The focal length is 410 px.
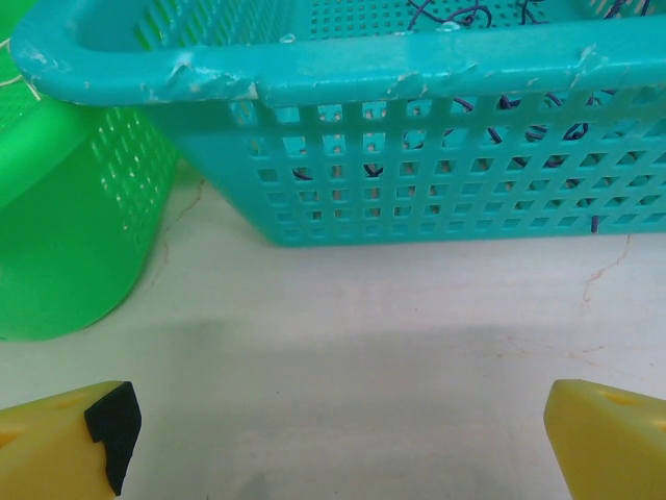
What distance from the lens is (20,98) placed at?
273mm

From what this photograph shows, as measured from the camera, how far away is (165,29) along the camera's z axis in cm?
13.5

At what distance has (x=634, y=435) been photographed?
6.7 cm

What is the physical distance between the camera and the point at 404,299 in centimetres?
16.5

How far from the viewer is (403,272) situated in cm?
17.2

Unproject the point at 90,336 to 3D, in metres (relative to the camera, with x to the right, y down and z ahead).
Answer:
(-0.102, 0.037, 0.169)

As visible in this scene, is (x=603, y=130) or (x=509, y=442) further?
(x=509, y=442)

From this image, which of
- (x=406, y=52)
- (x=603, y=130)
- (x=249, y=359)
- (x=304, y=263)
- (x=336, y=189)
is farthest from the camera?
(x=304, y=263)

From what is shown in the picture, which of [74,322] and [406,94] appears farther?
[74,322]

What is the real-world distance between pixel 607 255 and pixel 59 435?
19.0cm

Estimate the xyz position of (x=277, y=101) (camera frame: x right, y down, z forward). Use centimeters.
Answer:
(-1.1, -2.8, 7.7)

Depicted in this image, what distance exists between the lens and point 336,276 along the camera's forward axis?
0.175m

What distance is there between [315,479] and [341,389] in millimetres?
30

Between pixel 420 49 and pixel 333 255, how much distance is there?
0.376 feet

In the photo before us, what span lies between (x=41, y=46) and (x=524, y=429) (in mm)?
169

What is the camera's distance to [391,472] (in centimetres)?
12.9

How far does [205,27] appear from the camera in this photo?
0.164 metres

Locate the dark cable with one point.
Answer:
(507, 102)
